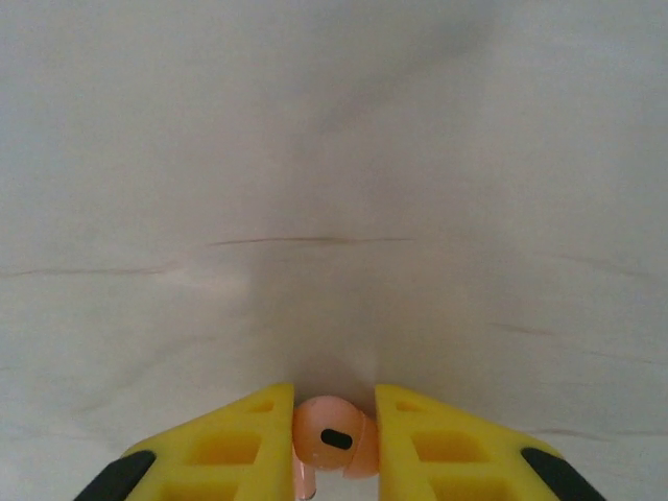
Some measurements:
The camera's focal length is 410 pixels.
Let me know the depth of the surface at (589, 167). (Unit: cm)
About 6.7 centimeters.
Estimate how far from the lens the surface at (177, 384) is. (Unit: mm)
About 99 millimeters.
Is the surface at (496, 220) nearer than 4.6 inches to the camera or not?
Yes
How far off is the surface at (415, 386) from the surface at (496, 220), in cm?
Somewhere around 4.1 centimeters.
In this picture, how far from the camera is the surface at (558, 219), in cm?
7.1 centimeters or so.
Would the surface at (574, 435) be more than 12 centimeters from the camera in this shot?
No
